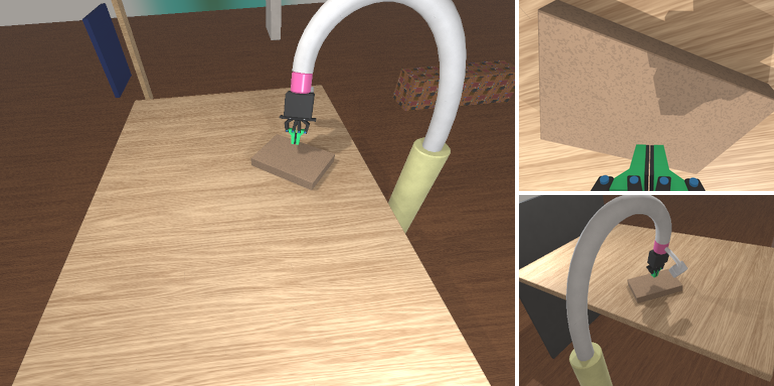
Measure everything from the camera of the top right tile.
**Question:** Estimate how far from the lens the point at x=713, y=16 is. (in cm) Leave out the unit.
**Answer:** 12

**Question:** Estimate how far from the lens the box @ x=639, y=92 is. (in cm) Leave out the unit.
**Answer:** 13

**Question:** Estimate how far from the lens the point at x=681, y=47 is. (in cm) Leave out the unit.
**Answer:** 14

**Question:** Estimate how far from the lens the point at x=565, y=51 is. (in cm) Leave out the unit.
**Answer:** 11

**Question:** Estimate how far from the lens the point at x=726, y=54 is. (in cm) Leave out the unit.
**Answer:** 14

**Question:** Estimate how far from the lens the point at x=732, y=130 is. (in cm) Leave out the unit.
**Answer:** 16

